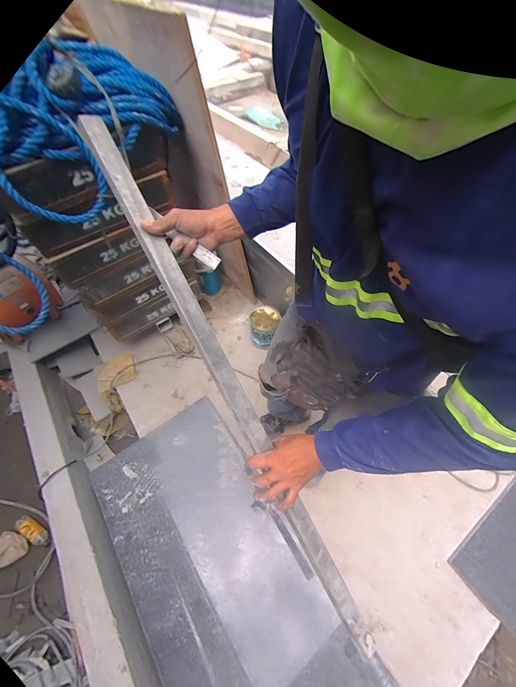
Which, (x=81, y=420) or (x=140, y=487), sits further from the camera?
(x=81, y=420)

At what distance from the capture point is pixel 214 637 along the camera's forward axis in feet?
2.92

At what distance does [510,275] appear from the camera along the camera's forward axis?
0.16m

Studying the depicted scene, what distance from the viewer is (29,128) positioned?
2.342 ft

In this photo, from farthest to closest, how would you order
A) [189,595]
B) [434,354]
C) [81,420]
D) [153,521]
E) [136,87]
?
[81,420] → [153,521] → [189,595] → [136,87] → [434,354]

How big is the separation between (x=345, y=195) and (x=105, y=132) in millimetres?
509

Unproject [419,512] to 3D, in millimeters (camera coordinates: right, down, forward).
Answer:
(671, 705, 1095)

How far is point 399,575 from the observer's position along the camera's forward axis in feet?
3.23

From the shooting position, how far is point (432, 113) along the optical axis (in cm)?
12.6

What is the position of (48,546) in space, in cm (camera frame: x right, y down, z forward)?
(-94.0, 91.1, 118.1)

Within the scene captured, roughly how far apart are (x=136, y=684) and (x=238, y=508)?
1.838ft

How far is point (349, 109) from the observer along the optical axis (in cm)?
15.7

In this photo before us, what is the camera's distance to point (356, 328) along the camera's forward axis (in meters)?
0.41

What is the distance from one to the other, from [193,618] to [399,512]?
0.87m

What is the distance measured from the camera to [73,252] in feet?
3.17

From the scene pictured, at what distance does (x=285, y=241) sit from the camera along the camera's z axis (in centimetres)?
193.8

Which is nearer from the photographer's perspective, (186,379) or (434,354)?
(434,354)

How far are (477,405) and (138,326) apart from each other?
1.43m

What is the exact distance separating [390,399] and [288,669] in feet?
3.26

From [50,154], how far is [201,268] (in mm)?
805

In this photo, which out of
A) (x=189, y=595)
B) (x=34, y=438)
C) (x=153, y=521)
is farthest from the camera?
(x=34, y=438)

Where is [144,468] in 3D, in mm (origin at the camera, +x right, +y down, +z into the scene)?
(-507, 559, 1175)

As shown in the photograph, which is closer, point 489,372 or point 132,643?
point 489,372
